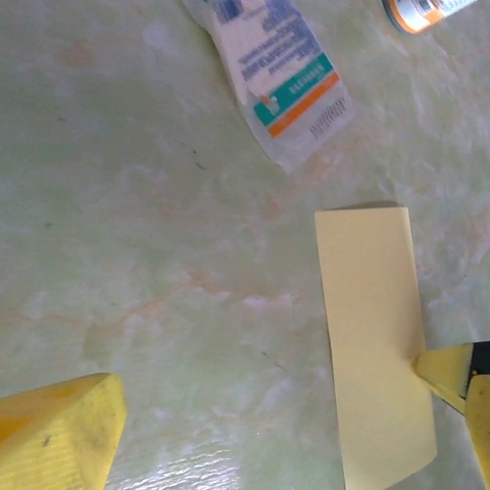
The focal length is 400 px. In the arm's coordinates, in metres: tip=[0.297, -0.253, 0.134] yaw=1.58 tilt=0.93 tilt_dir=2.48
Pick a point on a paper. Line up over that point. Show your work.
Paper: pixel (372, 337)
Going straight down, the gripper lands at: (133, 339)
Error right in the picture ≈ 0.168 m
Error up in the picture ≈ -0.004 m
Picture right, in the arm's axes = (cos(yaw), sin(yaw)) = (cos(1.58), sin(1.58)) = (-0.009, 1.000)
Picture up, in the arm's axes = (-sin(yaw), cos(yaw)) = (-1.000, -0.009)
Move = error right * picture right + error up * picture up = 0.168 * (-0.009, 1.000) + (-0.004) * (-1.000, -0.009) = (0.002, 0.168) m
Goal = tip + move = (0.297, -0.253) + (0.002, 0.168) = (0.299, -0.085) m
Length of the move = sqrt(0.002^2 + 0.168^2) = 0.168 m
Lined up before the move (within 0.02 m)? 0.168 >= 0.02, so no
